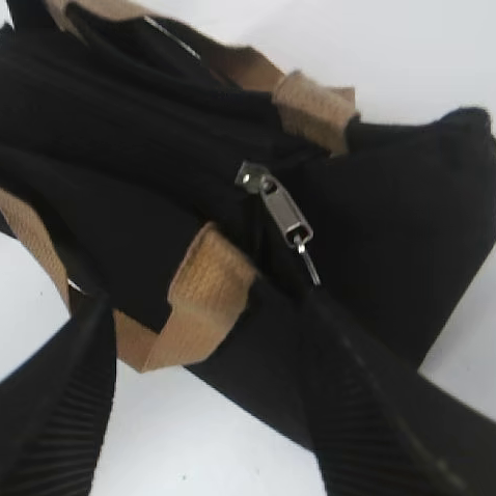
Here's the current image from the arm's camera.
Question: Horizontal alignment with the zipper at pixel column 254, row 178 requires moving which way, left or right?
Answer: right

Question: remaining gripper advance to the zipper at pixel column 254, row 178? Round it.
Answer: approx. 6 cm

